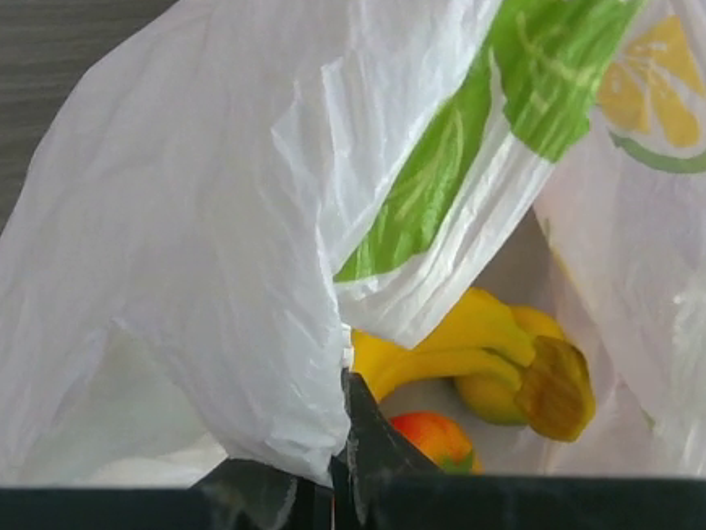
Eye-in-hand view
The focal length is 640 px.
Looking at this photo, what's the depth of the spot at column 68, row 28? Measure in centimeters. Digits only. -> 28.4
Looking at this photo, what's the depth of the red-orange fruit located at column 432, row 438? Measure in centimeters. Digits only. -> 30.5
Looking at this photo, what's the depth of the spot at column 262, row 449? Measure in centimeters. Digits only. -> 9.1
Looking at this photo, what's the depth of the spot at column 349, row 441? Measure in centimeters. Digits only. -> 9.4
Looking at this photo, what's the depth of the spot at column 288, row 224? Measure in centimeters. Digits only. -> 10.7
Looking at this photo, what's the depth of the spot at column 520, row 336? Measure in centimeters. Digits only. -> 33.5
